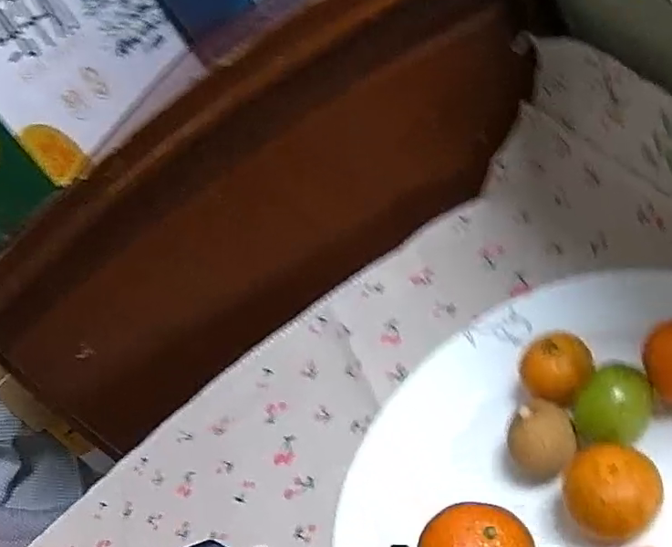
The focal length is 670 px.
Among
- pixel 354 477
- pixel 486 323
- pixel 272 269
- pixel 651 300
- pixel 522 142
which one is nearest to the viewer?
pixel 651 300

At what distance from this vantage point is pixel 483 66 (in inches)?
15.52

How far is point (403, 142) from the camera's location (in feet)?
1.376

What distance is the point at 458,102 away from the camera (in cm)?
40.7

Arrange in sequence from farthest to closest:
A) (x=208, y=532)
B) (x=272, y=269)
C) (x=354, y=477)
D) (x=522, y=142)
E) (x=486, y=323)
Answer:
(x=272, y=269) → (x=522, y=142) → (x=208, y=532) → (x=486, y=323) → (x=354, y=477)

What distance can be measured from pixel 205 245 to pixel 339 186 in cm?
9.6

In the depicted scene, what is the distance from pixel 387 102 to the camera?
40.5 cm

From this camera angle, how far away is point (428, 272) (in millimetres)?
400

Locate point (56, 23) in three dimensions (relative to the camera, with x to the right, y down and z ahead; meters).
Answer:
(-0.219, -0.197, 0.469)

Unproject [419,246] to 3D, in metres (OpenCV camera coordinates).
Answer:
(0.051, -0.017, 0.415)

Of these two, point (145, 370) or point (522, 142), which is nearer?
point (522, 142)

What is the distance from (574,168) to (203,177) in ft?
0.729

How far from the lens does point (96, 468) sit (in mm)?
719

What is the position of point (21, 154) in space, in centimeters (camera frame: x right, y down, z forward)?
(-19.9, -8.1, 39.3)

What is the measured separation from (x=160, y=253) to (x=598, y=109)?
28.6 centimetres

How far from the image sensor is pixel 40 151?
40.1 cm

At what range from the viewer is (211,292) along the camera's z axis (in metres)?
0.467

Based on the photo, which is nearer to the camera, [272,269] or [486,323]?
[486,323]

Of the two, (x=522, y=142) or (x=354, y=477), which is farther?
(x=522, y=142)

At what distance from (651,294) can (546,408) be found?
78mm

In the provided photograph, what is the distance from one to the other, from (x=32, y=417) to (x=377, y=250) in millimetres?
447

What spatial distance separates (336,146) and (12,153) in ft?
0.674

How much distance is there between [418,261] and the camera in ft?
1.346
